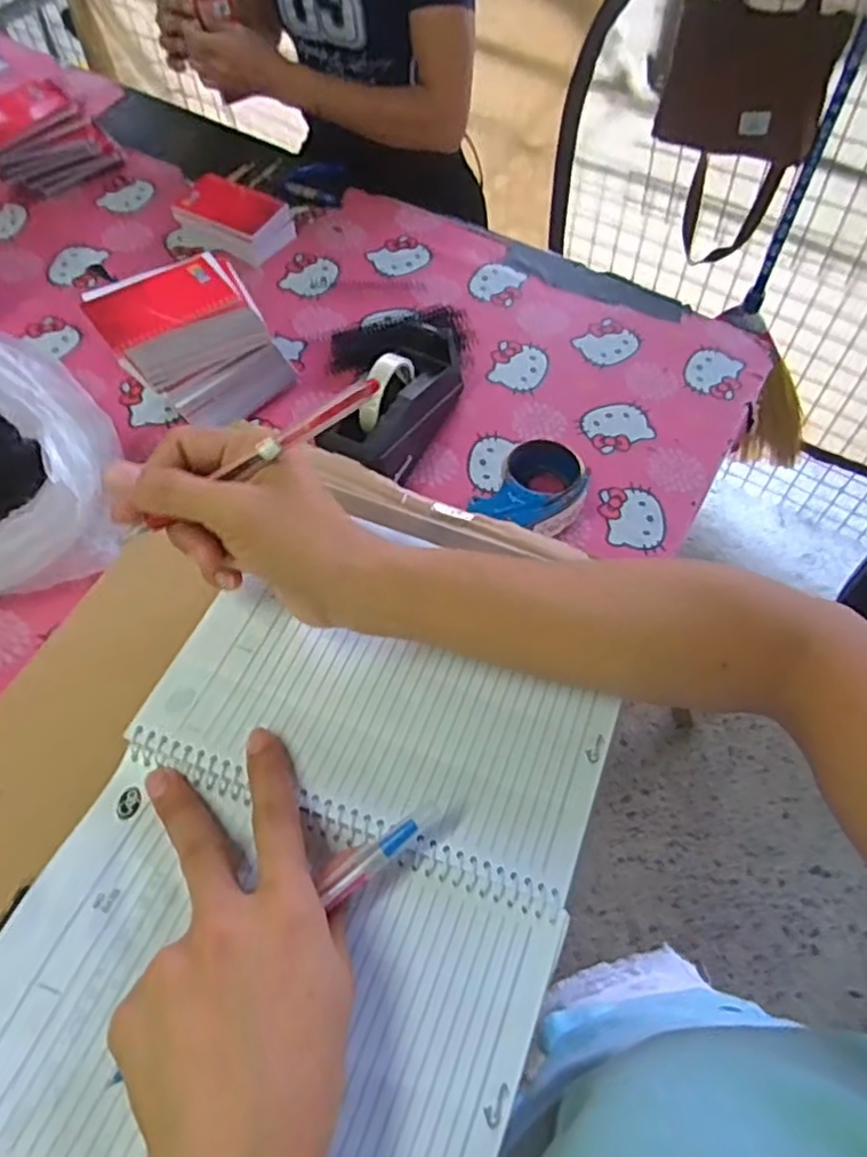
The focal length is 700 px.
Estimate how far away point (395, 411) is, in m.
0.717
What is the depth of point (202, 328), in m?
0.710
